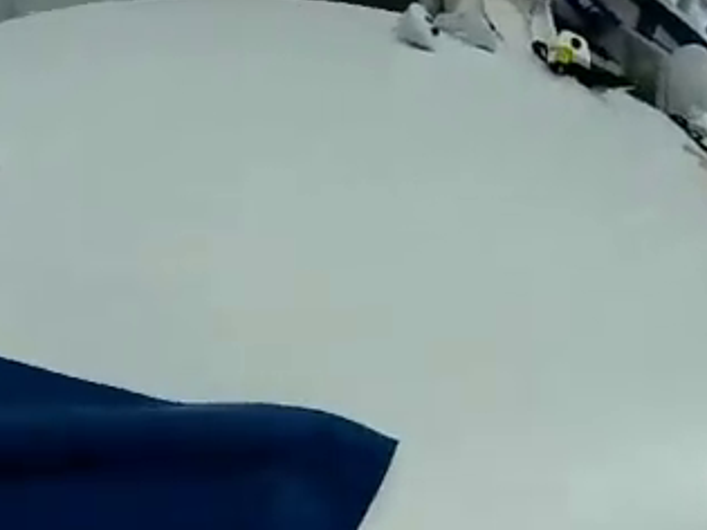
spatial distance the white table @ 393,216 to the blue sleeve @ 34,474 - 204 mm.
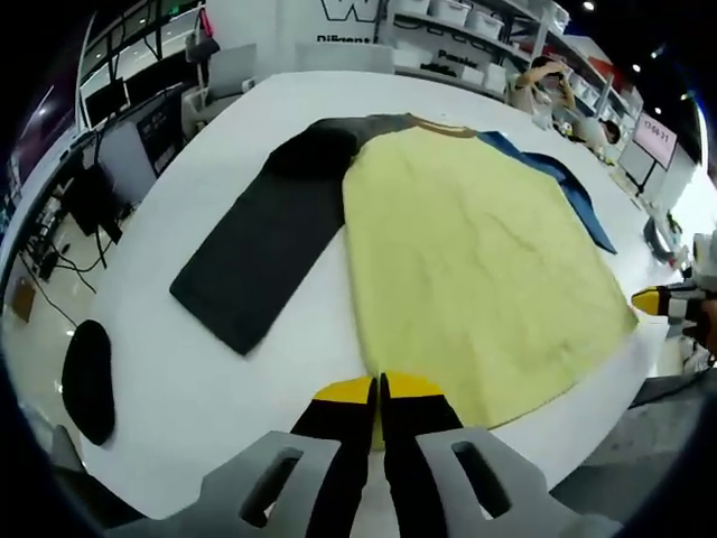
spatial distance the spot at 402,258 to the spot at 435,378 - 86 mm.
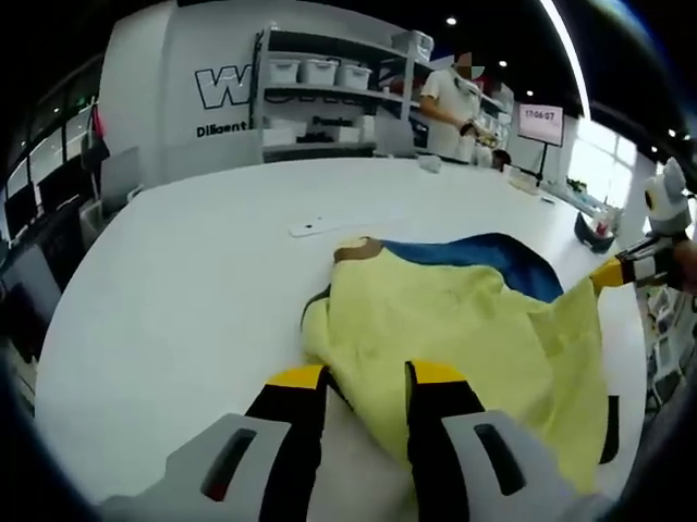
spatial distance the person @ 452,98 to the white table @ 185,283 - 1669 mm.
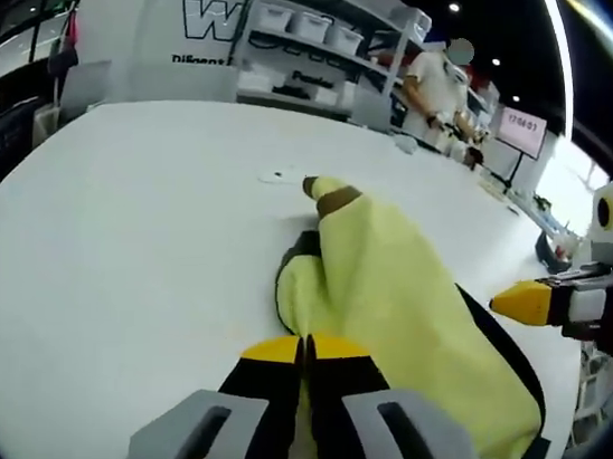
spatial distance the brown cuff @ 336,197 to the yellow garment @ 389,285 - 84 mm.
